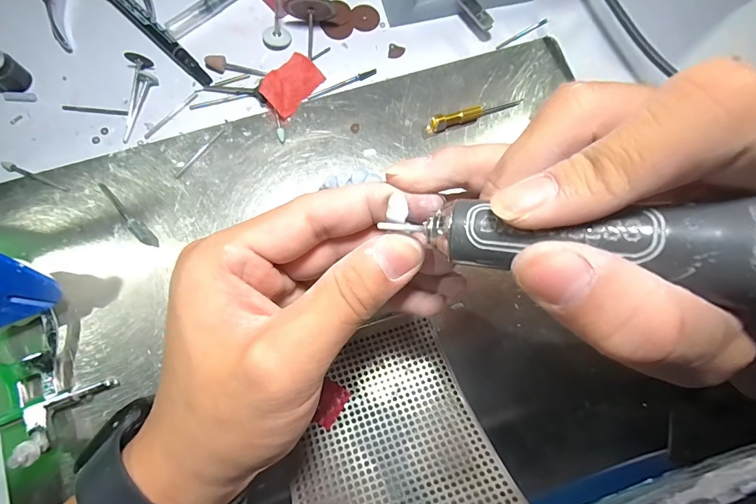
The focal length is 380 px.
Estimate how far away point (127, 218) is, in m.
0.226
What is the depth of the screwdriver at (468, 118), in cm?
24.6
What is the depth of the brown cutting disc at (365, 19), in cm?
26.3
